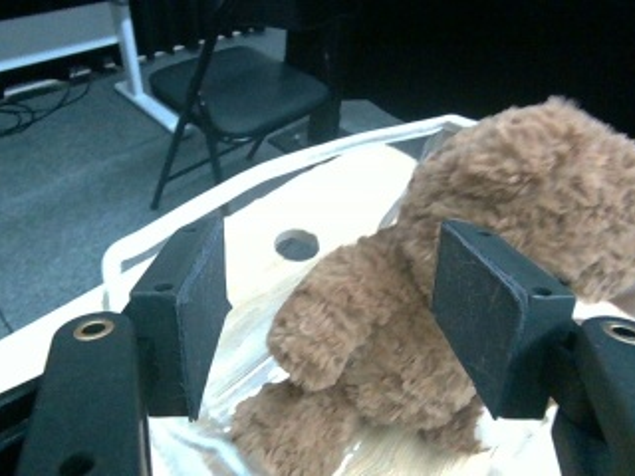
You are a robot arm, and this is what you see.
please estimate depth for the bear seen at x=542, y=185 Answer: Around 20 centimeters.
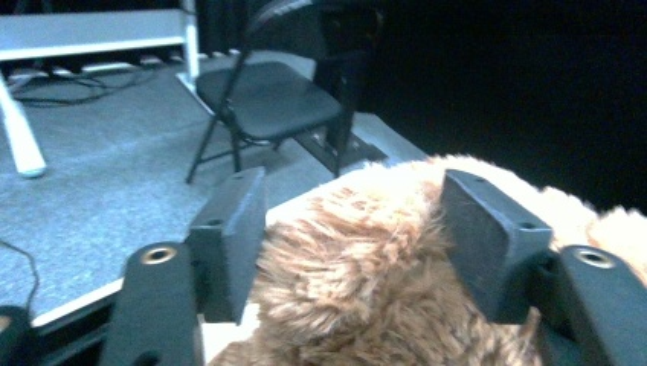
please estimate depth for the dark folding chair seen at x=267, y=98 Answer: Around 98 centimeters.
